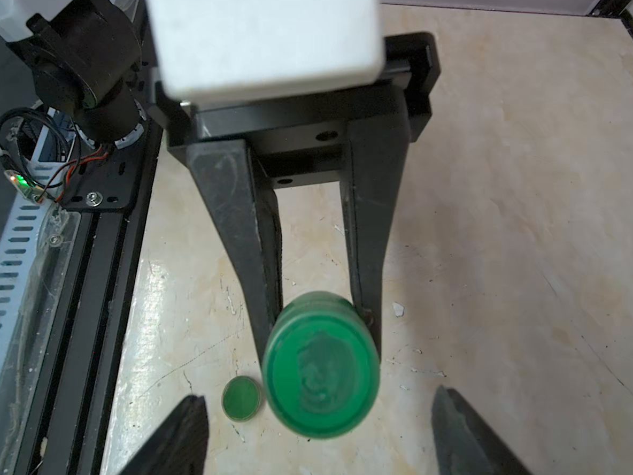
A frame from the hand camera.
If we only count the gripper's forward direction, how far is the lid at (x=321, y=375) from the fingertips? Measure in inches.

0.2 inches or so.

